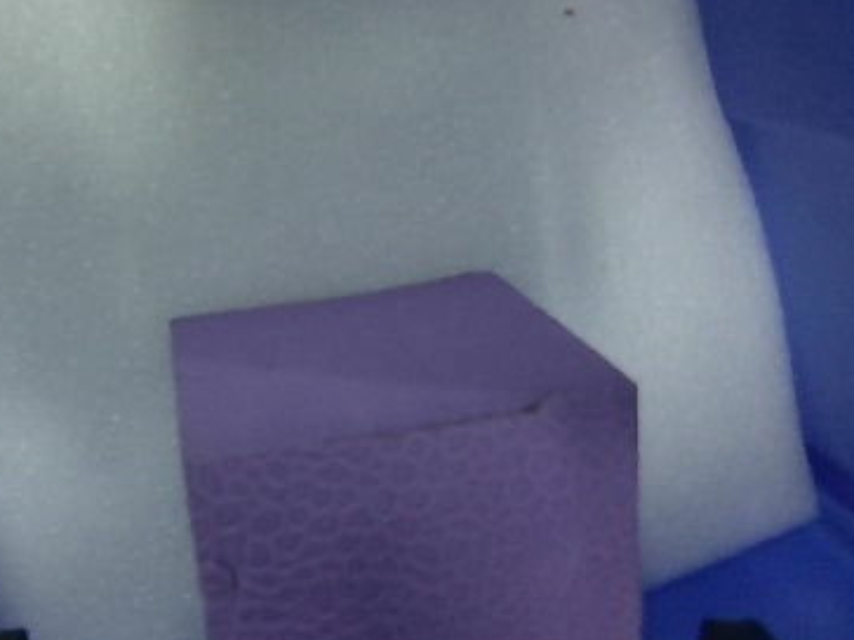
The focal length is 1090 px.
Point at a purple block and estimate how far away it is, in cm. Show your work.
Location: (410, 457)
Opposite edges: (201, 578), (635, 520)
Size in the image = sqrt((635 - 201)^2 + (578 - 520)^2) = 438 px
Physical size: about 6.2 cm
Depth = focal length * physical size / size in the image = 1090 * 6.2 / 438 = 15.4 cm
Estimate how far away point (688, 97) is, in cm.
19.9
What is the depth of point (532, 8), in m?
0.191
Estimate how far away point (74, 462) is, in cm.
20.0
